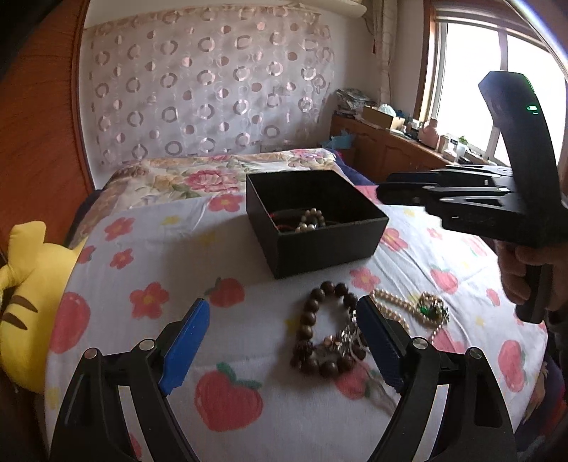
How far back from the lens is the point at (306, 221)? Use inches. 10.1 inches
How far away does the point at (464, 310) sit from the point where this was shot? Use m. 0.185 metres
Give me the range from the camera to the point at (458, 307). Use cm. 18.9 centimetres
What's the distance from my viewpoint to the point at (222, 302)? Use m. 0.186 metres
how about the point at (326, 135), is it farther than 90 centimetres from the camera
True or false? true
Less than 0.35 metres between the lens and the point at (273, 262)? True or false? true
